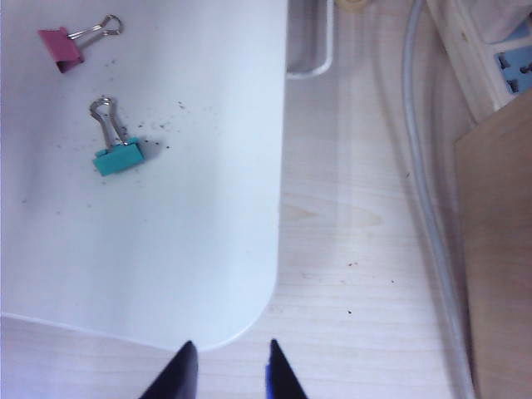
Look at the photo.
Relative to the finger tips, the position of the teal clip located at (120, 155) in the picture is higher.
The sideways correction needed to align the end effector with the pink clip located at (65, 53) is 12.1 centimeters left.
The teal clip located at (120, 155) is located 15.5 centimeters from the end effector's fingertips.
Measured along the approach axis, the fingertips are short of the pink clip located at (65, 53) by 18.0 centimeters.
